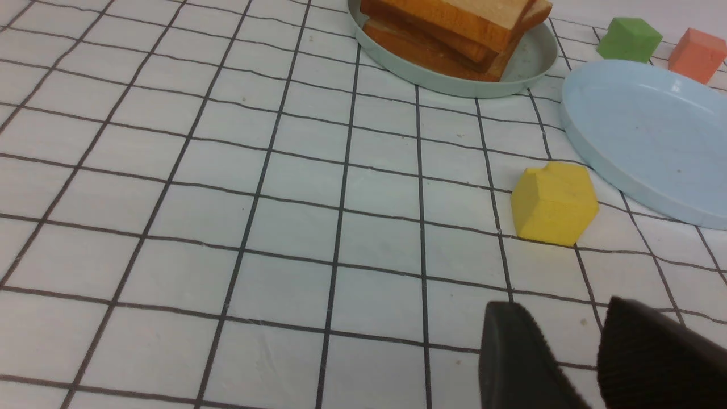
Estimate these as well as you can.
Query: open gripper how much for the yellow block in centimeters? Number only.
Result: 5.6
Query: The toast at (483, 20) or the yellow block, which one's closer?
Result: yellow block
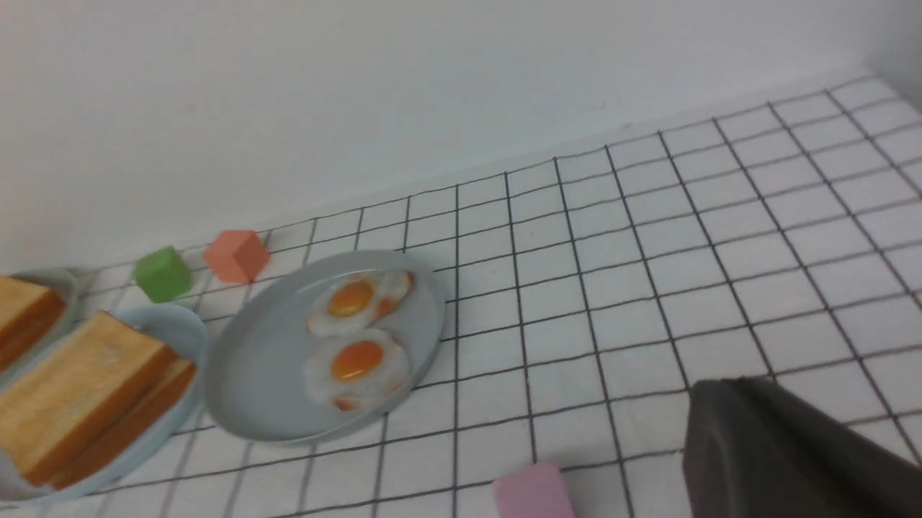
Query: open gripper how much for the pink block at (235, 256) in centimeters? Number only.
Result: 5.2
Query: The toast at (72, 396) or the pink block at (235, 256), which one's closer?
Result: toast
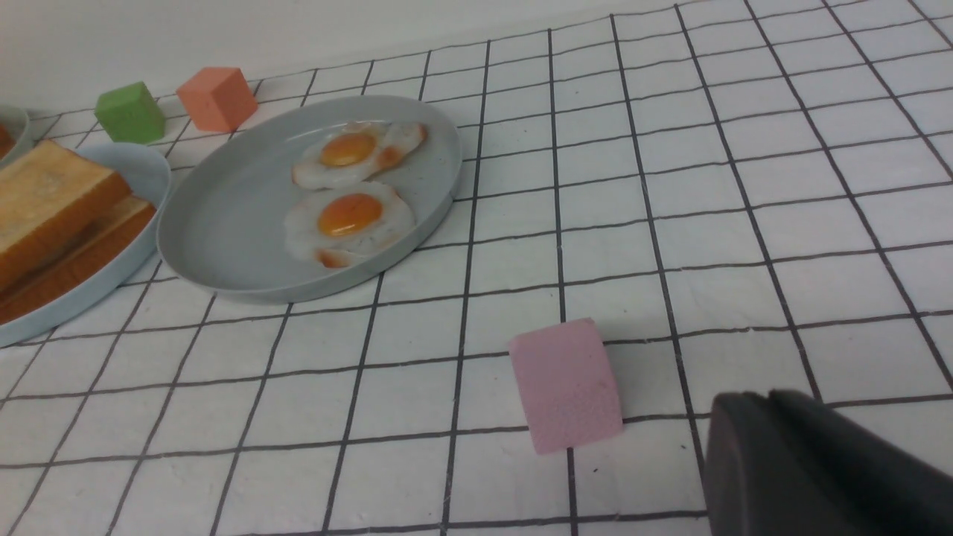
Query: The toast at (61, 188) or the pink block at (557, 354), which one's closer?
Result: pink block
